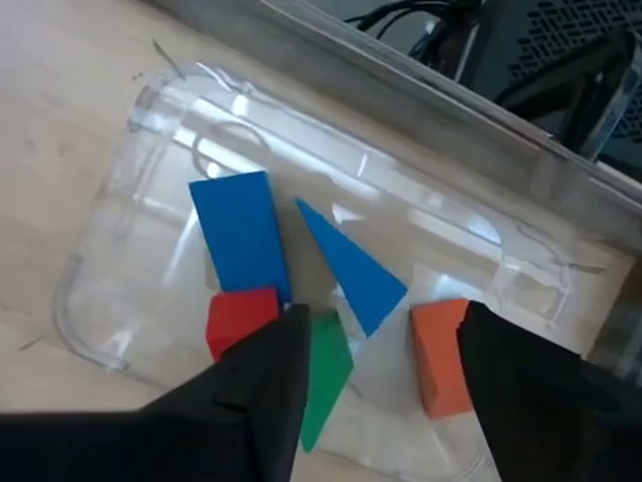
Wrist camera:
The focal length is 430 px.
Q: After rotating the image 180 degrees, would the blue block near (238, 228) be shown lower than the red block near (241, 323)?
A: yes
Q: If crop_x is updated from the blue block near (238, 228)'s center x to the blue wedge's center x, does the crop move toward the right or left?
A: right
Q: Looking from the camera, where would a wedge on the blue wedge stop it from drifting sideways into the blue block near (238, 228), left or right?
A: left
